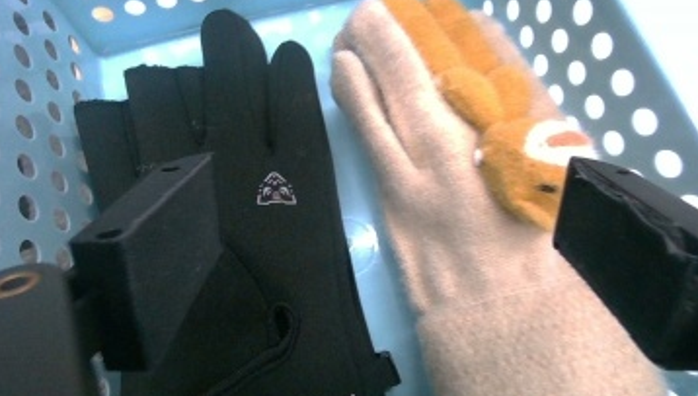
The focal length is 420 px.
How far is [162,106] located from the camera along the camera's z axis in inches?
6.61

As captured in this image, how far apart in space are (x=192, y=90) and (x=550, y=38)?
0.146m

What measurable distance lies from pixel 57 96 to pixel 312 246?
4.79 inches

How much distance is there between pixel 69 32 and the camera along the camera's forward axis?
0.644ft

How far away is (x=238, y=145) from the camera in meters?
0.164

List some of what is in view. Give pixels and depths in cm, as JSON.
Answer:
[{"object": "small white logo", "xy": [275, 192], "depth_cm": 16.1}]

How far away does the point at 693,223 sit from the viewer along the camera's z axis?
0.224ft

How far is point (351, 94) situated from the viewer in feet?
0.579

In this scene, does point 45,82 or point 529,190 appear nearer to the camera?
point 529,190

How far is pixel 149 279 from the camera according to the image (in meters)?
0.074

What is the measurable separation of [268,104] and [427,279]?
0.314ft

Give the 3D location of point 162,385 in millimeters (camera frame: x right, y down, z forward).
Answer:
(-58, 59, 135)

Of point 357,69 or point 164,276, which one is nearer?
point 164,276

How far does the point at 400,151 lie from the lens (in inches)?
6.46

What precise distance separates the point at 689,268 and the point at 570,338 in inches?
3.12

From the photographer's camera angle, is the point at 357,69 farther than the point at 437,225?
Yes

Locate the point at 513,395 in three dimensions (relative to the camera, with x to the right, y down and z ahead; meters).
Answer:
(0.052, 0.062, 0.132)

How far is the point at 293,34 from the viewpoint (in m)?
0.216
